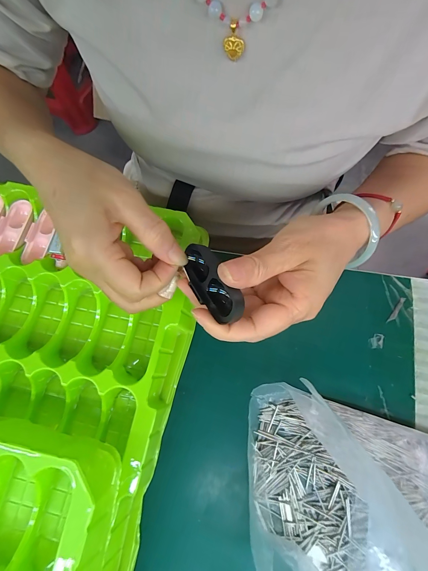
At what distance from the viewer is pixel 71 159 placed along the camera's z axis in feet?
0.53

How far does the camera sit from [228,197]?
310 millimetres

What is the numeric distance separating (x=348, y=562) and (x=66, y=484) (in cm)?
20.2

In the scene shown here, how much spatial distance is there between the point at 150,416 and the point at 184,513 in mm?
81

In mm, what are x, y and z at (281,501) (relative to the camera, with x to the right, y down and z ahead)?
(51, 161, 197)

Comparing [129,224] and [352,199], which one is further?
[352,199]

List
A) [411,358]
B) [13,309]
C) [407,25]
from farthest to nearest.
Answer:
[13,309]
[411,358]
[407,25]

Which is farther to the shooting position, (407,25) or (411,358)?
(411,358)

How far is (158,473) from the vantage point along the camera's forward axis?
0.21 meters

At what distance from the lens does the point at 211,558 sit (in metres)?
0.19

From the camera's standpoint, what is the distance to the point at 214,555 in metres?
0.19

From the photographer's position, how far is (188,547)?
0.19 m

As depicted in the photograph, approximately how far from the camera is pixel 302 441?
0.20 meters

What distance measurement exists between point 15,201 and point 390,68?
319 millimetres

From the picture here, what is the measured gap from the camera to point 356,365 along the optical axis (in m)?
0.23

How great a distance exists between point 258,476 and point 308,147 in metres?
0.25

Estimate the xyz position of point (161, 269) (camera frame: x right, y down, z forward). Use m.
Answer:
(-0.036, -0.011, 0.181)

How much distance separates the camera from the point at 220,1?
145 mm

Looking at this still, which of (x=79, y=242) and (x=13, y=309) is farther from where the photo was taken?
(x=13, y=309)

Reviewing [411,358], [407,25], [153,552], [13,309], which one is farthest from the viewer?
[13,309]

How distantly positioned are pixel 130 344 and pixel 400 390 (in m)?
0.23

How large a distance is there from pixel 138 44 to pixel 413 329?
12.01 inches

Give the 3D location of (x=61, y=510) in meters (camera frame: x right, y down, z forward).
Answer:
(-0.101, 0.149, 0.175)
